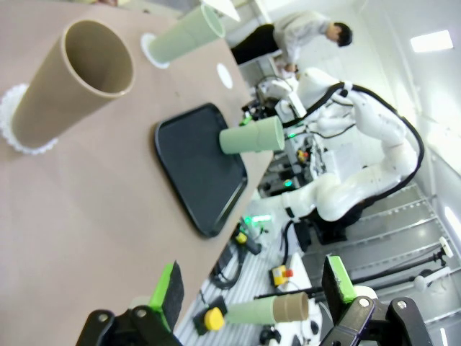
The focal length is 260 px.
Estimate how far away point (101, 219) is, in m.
0.333
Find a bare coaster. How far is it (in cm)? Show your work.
Pixel: (225, 74)
Endpoints: (218, 63), (231, 88)
Span in pixels = √((231 − 218)² + (88 − 63)²) = 28 px
True span ≈ 10.2 cm
Depth = focal length × true span / span in pixels = 260 × 10.2 / 28 = 94.7 cm
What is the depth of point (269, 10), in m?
3.601
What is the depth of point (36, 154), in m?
0.264
